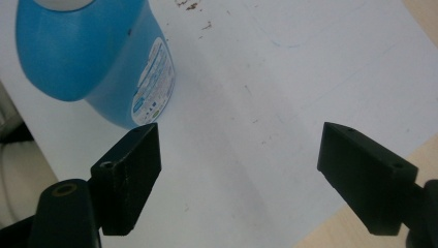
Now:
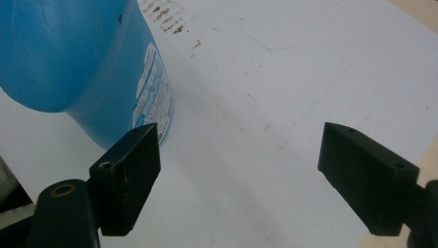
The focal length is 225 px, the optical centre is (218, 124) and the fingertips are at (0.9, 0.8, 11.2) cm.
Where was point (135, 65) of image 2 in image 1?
[139, 62]
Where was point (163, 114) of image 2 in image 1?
[162, 94]
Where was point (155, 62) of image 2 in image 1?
[160, 52]
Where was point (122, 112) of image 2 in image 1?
[123, 99]
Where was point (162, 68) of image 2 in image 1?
[167, 55]
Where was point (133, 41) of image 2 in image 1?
[140, 43]
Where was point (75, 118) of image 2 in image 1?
[87, 101]
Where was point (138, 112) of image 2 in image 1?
[138, 97]
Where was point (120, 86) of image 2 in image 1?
[124, 80]
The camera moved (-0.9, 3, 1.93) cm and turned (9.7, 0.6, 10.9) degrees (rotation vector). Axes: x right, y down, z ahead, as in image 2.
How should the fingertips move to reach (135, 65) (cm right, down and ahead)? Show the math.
Same point in image 1: (139, 62)
Lens distortion: small
Corrected for the turn = (139, 62) rotated by (-9.7, -0.6, -10.9) degrees = (132, 117)
Shift in y = 117 - 65 = 52 px
Pixels from centre = 117 - 124 = -7 px
Depth = (focal length · move down - pixels from centre · move ahead) / shift = (225 · 3 - (-7) · 1.93) / 52 = (675 - (-13.51)) / 52 = 688.51 / 52 = 13.2 cm
Right of the camera = (x - centre x) · depth / focal length = (135 - 218) · 13.2 / 225 = -4.9 cm
Down from the camera = (y - centre y) · depth / focal length = (65 - 124) · 13.2 / 225 = -3.5 cm
From the fingertips = (right, down, depth) - fingertips = (-4.9, -3.5, 13.2) - (0.9, 0.8, 11.2) = (-5.8, -4.3, 2.0) cm
Between the fingers? no
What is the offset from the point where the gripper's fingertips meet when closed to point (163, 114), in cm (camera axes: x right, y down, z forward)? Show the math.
Same point in image 1: (162, 94)
Lens distortion: small
Corrected for the turn = (162, 94) rotated by (-9.7, -0.6, -10.9) degrees = (159, 143)
Shift in y = 143 - 114 = 29 px
Pixels from centre = 143 - 124 = 19 px
Depth = (focal length · move down - pixels from centre · move ahead) / shift = (225 · 3 - 19 · 1.93) / 29 = (675 - 36.67) / 29 = 638.33 / 29 = 22.0 cm
Right of the camera = (x - centre x) · depth / focal length = (163 - 218) · 22.0 / 225 = -5.4 cm
Down from the camera = (y - centre y) · depth / focal length = (114 - 124) · 22.0 / 225 = -1.0 cm
From the fingertips = (right, down, depth) - fingertips = (-5.4, -1.0, 22.0) - (0.9, 0.8, 11.2) = (-6.3, -1.8, 10.8) cm
Between the fingers? no
